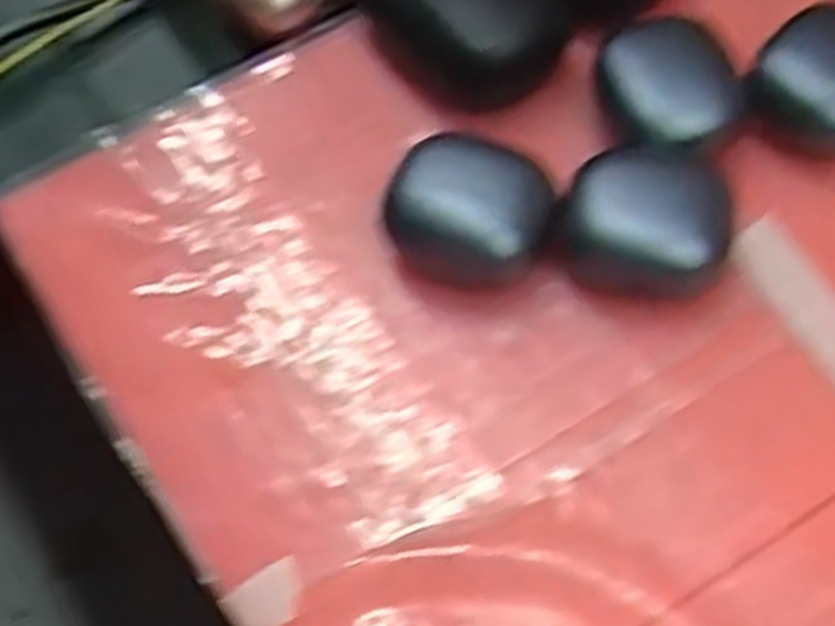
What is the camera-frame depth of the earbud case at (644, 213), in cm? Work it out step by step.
Edge pixels: (555, 225), (734, 225)
Real size across the view ≈ 6.1 cm
Apparent size = 734 − 555 = 179 px
Focal length ≈ 1170 px
Depth = focal length × real size / apparent size = 1170 × 6.1 / 179 = 39.9 cm
